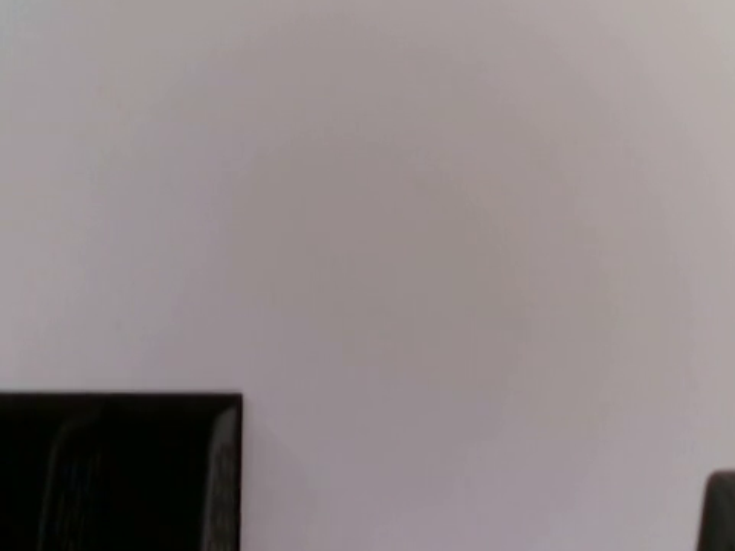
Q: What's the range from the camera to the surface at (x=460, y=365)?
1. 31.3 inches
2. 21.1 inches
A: 2.
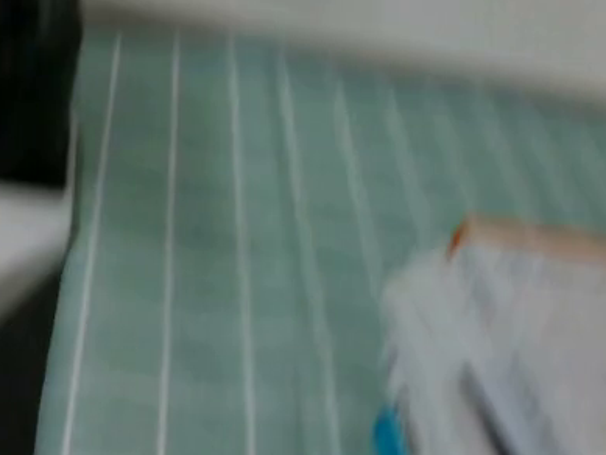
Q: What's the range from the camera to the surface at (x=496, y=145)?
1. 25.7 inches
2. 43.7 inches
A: 1.
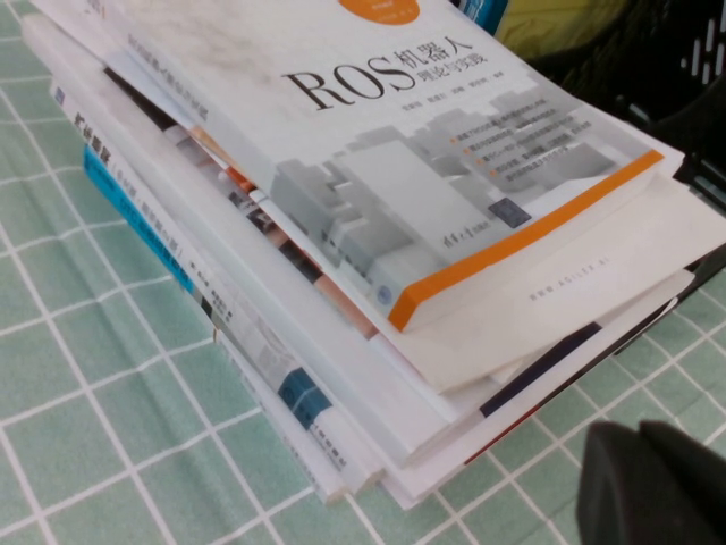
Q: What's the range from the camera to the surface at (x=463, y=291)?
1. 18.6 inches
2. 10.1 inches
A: 2.
